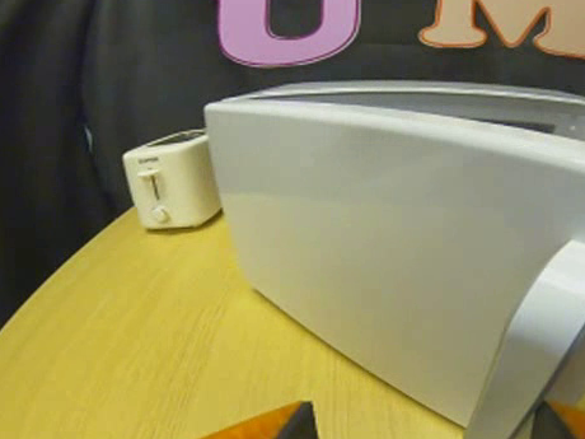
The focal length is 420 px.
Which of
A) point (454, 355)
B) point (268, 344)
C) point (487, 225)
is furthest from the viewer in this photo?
point (268, 344)

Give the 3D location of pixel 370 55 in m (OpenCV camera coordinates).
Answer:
(0.116, -0.331, 0.658)

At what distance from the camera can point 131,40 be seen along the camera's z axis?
71.6 centimetres

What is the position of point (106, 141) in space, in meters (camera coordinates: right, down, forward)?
(-0.406, -0.189, 0.786)

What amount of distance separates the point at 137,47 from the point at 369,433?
2.735 feet

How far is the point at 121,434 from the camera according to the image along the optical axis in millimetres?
262

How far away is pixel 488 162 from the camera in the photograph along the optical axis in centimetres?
13.2

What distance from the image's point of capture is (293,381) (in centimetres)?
30.7

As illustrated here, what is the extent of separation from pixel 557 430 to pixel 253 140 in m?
0.254

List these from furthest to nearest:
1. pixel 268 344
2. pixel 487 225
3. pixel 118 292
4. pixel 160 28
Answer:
pixel 160 28 → pixel 118 292 → pixel 268 344 → pixel 487 225

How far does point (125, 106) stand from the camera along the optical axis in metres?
0.763

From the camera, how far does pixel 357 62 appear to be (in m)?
0.672

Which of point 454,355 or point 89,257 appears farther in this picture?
point 89,257

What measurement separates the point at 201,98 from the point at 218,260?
16.38 inches

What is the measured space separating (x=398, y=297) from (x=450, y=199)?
8.3cm

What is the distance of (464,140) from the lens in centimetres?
13.8

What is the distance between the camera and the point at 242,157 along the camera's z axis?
0.985 ft

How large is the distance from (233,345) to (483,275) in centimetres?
26.8

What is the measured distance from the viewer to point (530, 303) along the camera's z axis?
0.338ft

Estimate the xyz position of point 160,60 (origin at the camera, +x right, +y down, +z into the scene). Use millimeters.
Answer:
(-288, -358, 735)

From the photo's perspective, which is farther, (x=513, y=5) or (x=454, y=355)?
(x=513, y=5)

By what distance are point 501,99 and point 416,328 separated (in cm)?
23.7

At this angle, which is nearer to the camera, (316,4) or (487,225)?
(487,225)
